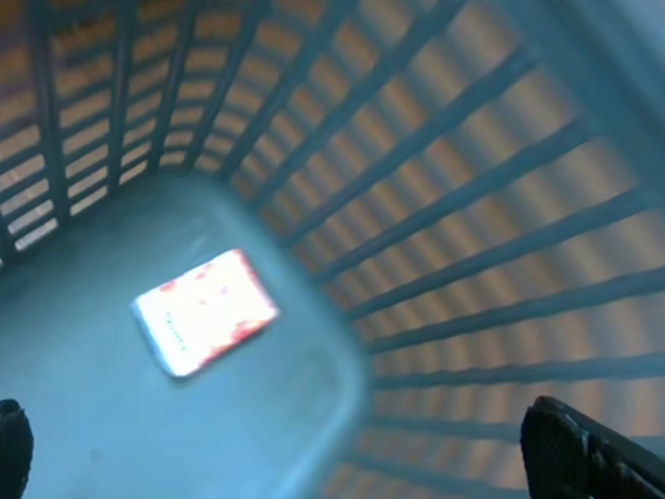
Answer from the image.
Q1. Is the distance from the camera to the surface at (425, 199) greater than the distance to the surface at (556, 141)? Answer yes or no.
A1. Yes

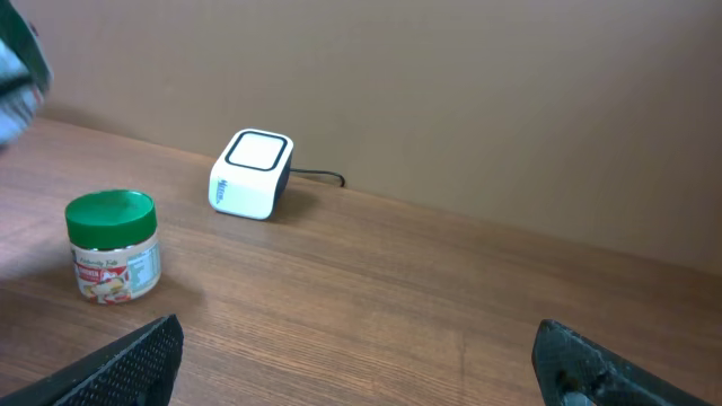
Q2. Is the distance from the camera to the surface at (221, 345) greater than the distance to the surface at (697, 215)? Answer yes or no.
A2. No

